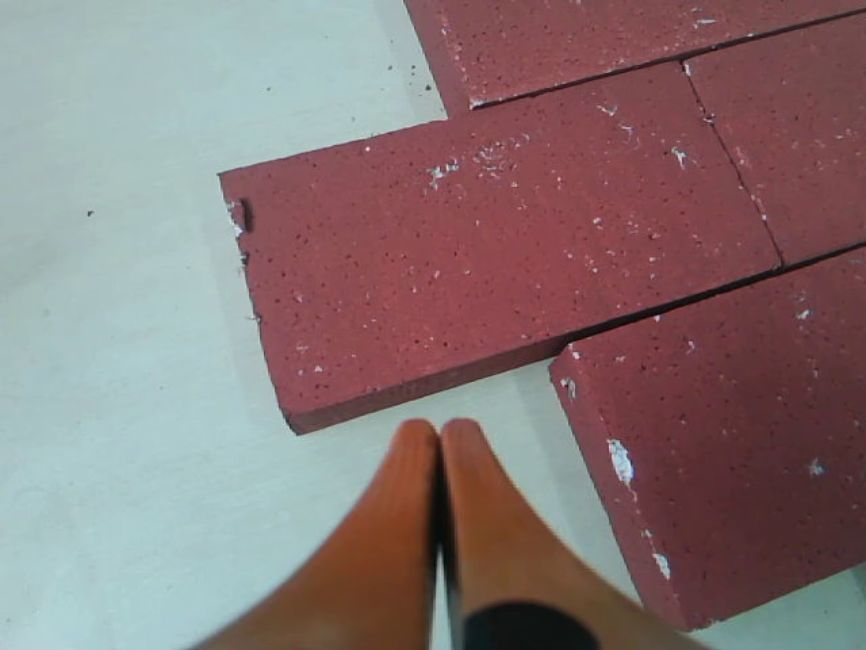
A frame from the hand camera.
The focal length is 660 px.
In this wrist-cam shot, is the third-row brick at (738,434) right of the fingers?
A. No B. Yes
=> B. Yes
how far sideways is the second-row brick at (487,244) from the tool tip
A. right 2.4 centimetres B. left 2.4 centimetres
=> A. right 2.4 centimetres
Estimate depth: the second-row brick at (487,244).
A. 42.3 centimetres B. 30.1 centimetres C. 59.2 centimetres D. 83.1 centimetres
=> B. 30.1 centimetres
What distance along the pointing axis separates the jaws from the third-row brick at (738,434)?
A. 29.1 centimetres B. 61.0 centimetres C. 13.9 centimetres D. 127.6 centimetres
=> C. 13.9 centimetres
